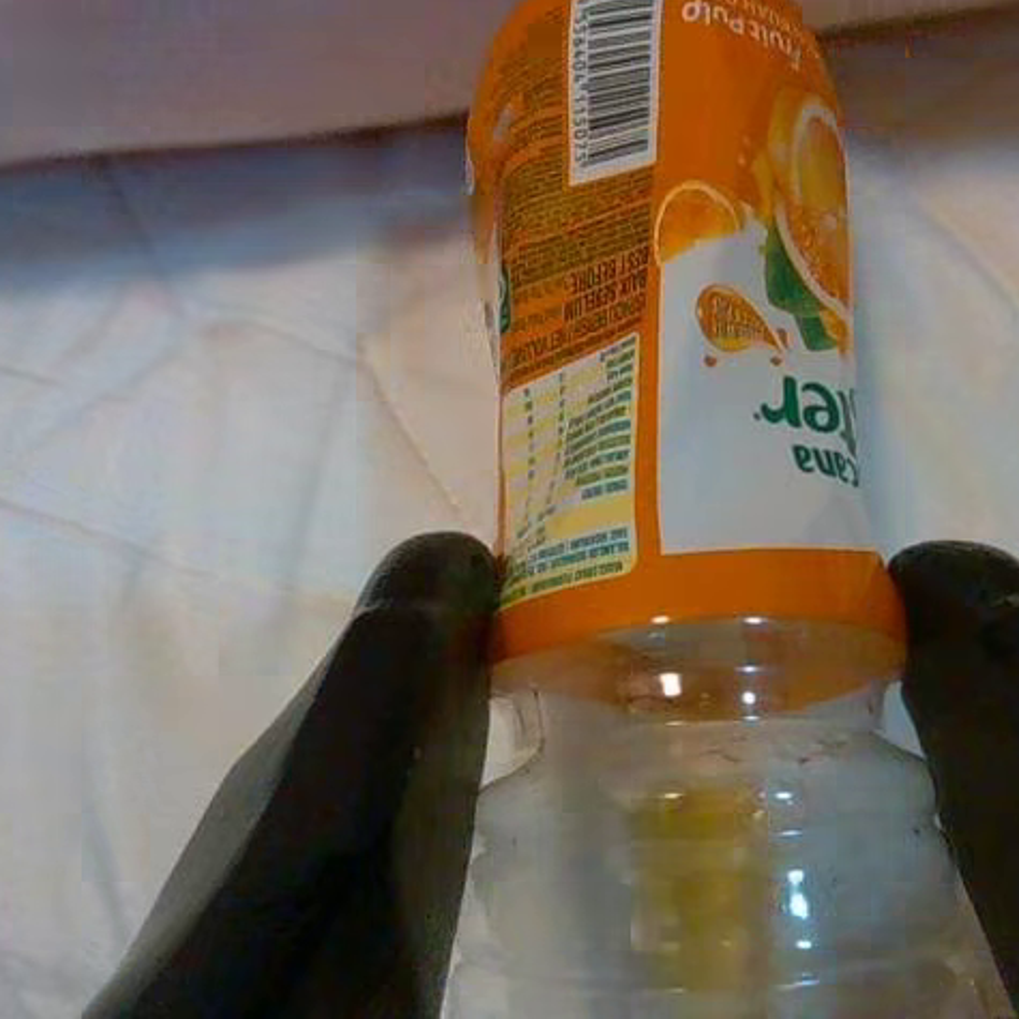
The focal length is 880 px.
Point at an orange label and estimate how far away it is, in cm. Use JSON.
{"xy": [657, 144], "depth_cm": 10.1}
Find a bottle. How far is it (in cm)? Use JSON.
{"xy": [709, 842], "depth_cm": 8.4}
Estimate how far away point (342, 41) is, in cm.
12.3
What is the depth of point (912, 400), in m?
0.143
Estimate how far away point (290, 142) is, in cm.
17.6
